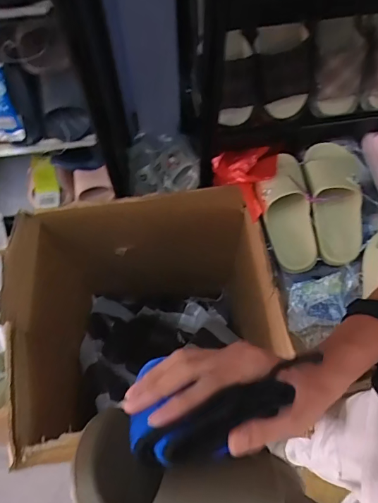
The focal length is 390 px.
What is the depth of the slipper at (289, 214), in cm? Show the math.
Edges: (281, 154), (299, 273)
True size across the view ≈ 23.6 cm
Size in pixels = sqrt((299 - 281)^2 + (273 - 154)^2) = 120 px
Distance from the camera = focal length * true size / size in pixels = 390 * 23.6 / 120 = 76.7 cm
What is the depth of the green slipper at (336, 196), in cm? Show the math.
Edges: (327, 142), (350, 262)
True size across the view ≈ 23.6 cm
Size in pixels = sqrt((350 - 327)^2 + (262 - 142)^2) = 122 px
Distance from the camera = focal length * true size / size in pixels = 390 * 23.6 / 122 = 75.4 cm
